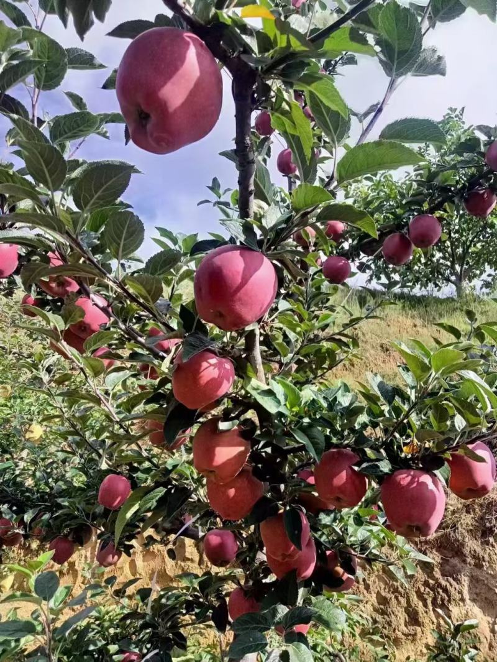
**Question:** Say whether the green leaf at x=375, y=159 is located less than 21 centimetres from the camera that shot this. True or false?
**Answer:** False.

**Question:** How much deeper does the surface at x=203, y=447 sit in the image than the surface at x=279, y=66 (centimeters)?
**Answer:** 13.2 centimetres.

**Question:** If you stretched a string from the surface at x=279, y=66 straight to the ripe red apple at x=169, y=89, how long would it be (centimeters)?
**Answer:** 9.2 centimetres.

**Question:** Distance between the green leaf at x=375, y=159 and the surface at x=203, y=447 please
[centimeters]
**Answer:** 32.4 centimetres.

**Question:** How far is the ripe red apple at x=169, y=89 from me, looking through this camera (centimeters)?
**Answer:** 44.6 centimetres.

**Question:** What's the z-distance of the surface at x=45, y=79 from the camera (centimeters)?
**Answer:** 61.9 centimetres.

